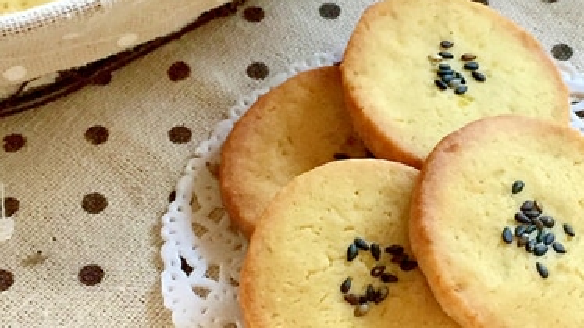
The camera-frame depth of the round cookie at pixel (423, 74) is 32 centimeters.
